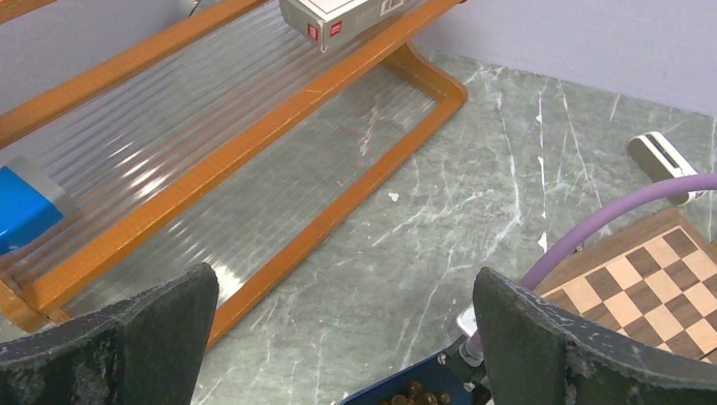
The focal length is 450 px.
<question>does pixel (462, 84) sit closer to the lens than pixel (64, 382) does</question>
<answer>No.</answer>
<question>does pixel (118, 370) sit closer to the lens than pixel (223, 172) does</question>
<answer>Yes.</answer>
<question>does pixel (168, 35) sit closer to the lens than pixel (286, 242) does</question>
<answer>Yes.</answer>
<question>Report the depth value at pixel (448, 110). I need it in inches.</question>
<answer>Approx. 22.2 inches.</answer>
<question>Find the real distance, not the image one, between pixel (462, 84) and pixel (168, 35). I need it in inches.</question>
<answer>Approx. 13.7 inches.</answer>
